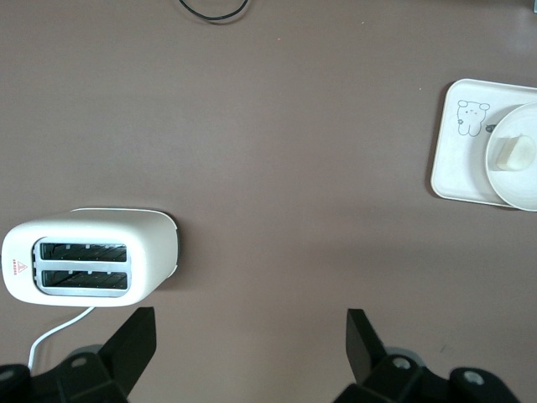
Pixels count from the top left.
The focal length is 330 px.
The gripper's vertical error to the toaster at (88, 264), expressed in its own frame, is 6.1cm down.
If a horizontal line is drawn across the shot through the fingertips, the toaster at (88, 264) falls above it.
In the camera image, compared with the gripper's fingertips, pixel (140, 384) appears lower.
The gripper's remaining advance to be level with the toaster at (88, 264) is 33.7cm.
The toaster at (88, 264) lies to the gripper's left.
